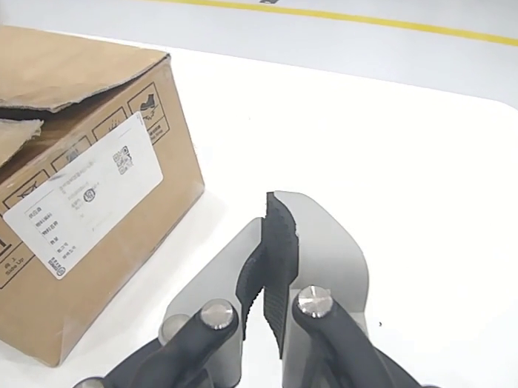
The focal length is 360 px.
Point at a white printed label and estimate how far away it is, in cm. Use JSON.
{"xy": [61, 221], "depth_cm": 26.3}
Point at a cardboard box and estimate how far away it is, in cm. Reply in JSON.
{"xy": [15, 197], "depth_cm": 22.6}
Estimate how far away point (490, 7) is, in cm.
211.6
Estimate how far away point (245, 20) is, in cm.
214.3
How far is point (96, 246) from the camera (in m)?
0.302
